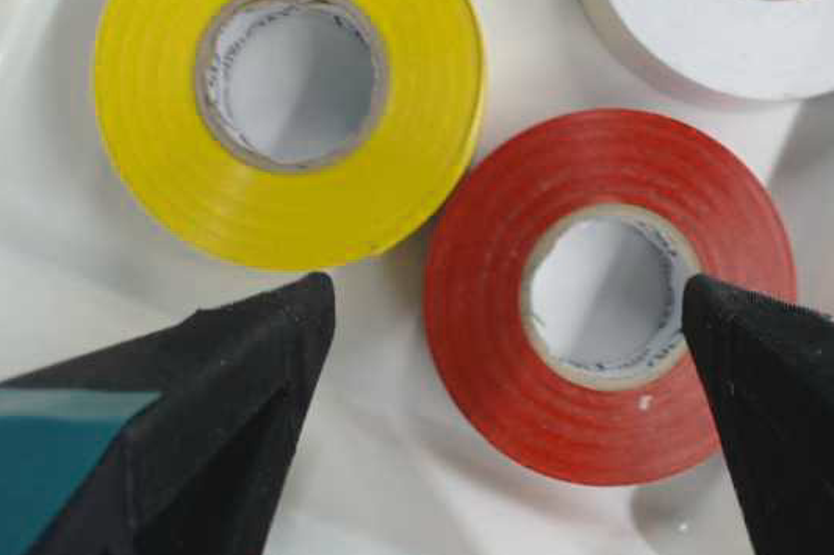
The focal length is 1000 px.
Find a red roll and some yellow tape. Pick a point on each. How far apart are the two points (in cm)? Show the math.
Red roll: at (643, 164), depth ≈ 19.2 cm
Yellow tape: at (341, 211), depth ≈ 18.8 cm
Offset across the image ≈ 5.8 cm
Depth offset = 19.2 - 18.8 = 0.4 cm
Distance = √(offset across the image² + depth offset²) = √(5.8² + 0.4²) = 5.8 cm
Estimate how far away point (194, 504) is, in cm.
13.0
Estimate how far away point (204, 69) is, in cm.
18.6
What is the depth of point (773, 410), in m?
0.123
